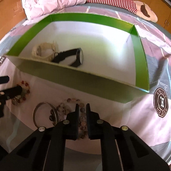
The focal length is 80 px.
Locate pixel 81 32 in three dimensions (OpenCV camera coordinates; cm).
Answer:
(-1.2, -17.6, 22.8)

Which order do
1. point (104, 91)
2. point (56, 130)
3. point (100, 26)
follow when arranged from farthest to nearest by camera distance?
point (100, 26) → point (104, 91) → point (56, 130)

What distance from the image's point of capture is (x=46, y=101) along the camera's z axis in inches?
5.66

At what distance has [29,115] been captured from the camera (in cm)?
13.1

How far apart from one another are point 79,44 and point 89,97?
0.473 ft

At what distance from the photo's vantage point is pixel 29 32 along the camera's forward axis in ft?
0.478

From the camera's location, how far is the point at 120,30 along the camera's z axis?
0.603ft

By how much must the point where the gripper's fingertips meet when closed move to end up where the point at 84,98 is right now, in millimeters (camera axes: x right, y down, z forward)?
(2, -13, 19)

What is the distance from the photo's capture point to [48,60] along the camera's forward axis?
160mm

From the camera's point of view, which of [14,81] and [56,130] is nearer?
[56,130]

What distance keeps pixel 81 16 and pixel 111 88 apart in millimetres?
228

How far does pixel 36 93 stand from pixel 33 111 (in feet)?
0.124

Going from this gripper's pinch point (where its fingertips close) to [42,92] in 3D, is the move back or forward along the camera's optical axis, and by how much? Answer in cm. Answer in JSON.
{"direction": "forward", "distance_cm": 2.2}

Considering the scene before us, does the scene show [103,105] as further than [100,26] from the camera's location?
No

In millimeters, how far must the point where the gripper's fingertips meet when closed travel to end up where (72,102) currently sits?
26

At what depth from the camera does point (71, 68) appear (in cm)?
8.8

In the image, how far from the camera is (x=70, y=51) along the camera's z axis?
168 mm

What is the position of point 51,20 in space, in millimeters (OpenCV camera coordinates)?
(-117, -233, 199)

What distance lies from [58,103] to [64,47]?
14.5 cm

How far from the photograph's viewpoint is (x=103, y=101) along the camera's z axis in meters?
0.146

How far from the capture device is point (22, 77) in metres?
0.164

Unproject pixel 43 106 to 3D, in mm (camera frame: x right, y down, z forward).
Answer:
(-82, 42, 140)

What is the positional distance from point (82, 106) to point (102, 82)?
68 mm

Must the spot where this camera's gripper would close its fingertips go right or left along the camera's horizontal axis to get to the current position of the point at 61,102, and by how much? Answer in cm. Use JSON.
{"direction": "left", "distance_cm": 4.1}

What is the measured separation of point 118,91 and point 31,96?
169 millimetres

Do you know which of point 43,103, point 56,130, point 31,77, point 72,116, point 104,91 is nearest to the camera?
point 56,130

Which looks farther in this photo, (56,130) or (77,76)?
(77,76)
